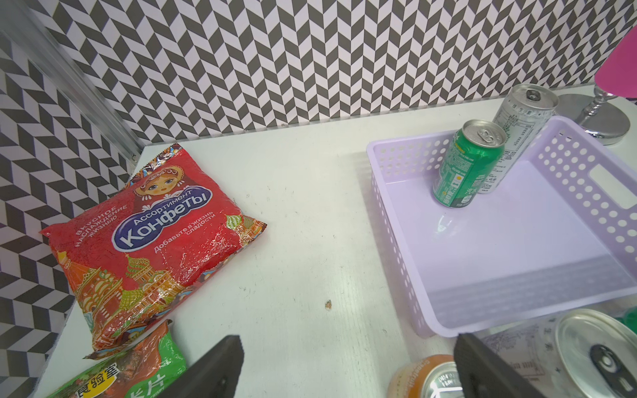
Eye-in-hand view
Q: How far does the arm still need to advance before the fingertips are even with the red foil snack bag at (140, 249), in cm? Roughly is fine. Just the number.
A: 18
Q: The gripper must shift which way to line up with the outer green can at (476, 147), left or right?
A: right
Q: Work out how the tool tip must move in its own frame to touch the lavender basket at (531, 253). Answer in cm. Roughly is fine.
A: 28 right, 10 down, 20 forward
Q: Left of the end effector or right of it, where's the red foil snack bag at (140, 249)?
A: left
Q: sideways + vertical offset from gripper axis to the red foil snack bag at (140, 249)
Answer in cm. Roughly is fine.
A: 26 left, 9 down
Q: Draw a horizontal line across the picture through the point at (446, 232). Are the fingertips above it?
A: no
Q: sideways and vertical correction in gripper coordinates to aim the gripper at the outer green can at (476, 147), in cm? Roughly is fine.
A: 17 right, 3 up
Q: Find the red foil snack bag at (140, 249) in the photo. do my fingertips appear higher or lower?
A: lower
